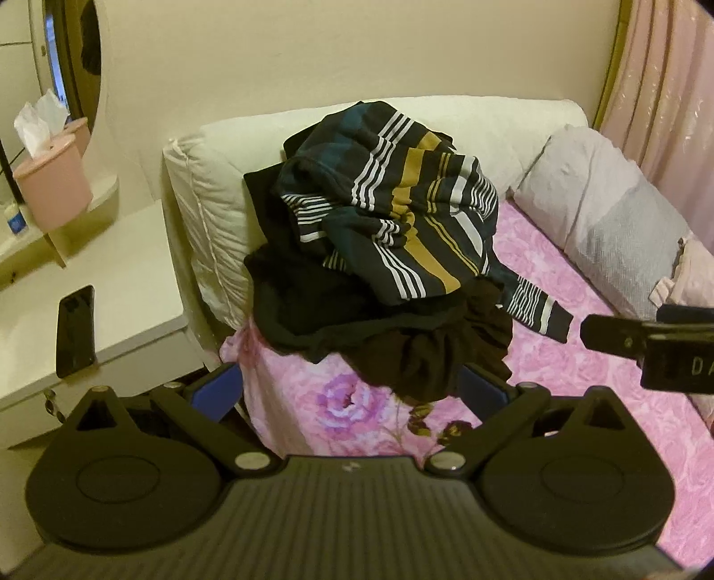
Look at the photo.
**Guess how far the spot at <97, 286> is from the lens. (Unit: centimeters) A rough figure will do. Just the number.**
47

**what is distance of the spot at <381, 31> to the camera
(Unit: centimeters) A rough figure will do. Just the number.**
61

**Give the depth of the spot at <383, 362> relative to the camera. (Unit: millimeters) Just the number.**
521

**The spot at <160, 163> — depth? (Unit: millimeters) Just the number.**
578

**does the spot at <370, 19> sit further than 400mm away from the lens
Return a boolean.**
true

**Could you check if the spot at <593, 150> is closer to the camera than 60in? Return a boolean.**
true

